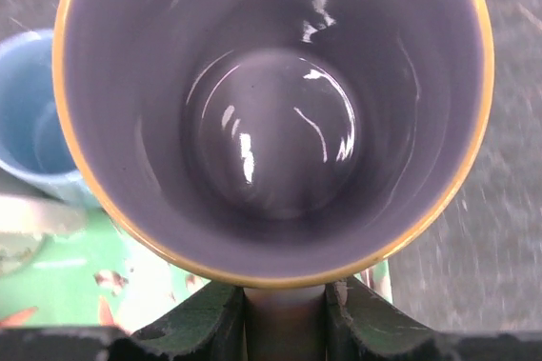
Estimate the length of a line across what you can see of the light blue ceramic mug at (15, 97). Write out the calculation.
True size ≈ 8.7 cm
Opposite edges: (1, 43), (41, 189)
Apparent size = √((41 - 1)² + (189 - 43)²) = 151 px
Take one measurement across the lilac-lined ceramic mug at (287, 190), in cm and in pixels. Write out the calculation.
True size ≈ 6.9 cm
Opposite edges: (92, 190), (455, 190)
Apparent size = 455 - 92 = 363 px
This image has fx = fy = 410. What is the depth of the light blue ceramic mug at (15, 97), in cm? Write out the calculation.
Depth = focal length · true size / apparent size = 410 · 8.7 / 151 = 23.6 cm
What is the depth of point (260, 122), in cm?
13.5
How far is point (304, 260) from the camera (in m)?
0.086
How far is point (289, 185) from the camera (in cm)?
13.7
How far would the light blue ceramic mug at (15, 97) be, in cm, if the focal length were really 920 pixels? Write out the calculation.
Depth = focal length · true size / apparent size = 920 · 8.7 / 151 = 53.0 cm
